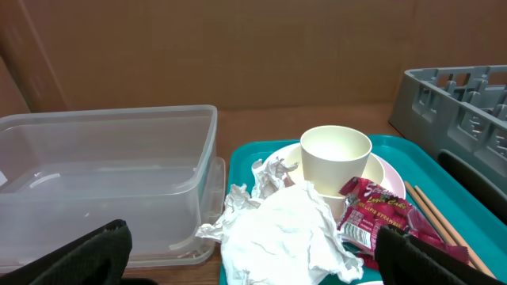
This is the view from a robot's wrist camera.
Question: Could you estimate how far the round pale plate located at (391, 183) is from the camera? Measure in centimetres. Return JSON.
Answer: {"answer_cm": 33.4}

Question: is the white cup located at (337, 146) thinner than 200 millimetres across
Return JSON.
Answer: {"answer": true}

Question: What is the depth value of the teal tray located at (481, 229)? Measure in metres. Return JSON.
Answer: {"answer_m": 0.285}

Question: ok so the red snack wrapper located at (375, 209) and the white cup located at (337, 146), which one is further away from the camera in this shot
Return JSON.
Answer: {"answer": "white cup"}

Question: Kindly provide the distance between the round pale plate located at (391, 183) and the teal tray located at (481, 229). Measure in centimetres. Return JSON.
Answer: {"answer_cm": 10.0}

